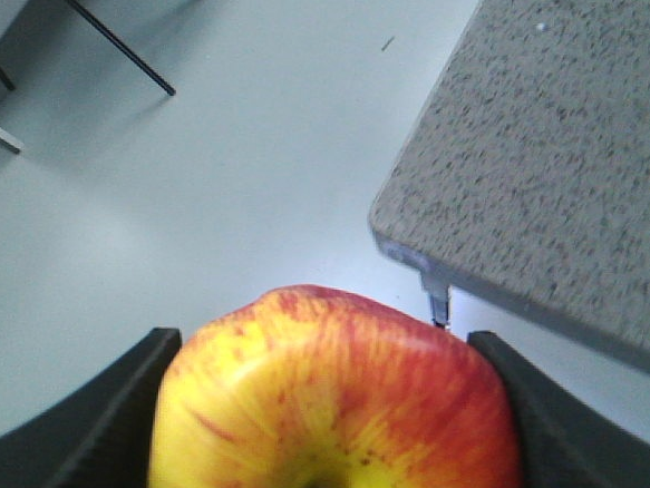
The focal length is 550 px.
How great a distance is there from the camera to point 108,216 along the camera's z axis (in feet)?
4.401

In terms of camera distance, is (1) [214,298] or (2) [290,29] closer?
(1) [214,298]

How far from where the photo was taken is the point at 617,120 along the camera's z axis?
0.261 metres

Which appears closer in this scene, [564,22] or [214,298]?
[564,22]

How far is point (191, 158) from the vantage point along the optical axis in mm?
1336

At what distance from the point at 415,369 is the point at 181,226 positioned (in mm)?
1253

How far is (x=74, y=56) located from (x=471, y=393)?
1707 mm

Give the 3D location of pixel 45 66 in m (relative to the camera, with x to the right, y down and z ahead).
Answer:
(-0.783, -0.499, 1.548)

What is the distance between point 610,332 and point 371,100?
110.4 centimetres

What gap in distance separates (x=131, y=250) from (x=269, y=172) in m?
0.374

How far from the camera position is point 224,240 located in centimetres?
124.9

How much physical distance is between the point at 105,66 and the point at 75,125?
0.607 feet

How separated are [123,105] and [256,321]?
149.0 cm

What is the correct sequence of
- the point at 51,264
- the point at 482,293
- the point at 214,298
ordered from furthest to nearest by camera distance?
the point at 51,264 → the point at 214,298 → the point at 482,293

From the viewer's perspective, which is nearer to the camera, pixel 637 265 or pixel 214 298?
pixel 637 265

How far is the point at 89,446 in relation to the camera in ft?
0.241

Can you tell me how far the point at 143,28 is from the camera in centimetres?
150.7

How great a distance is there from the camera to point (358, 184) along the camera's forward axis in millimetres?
1210

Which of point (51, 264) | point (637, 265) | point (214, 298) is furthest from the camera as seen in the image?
point (51, 264)

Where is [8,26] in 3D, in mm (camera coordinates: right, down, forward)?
(-942, -650, 1641)

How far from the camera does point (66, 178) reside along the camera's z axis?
1.405m

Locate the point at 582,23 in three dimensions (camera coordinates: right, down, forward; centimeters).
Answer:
(13.2, -11.3, 28.2)

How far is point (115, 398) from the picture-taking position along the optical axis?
0.086 metres
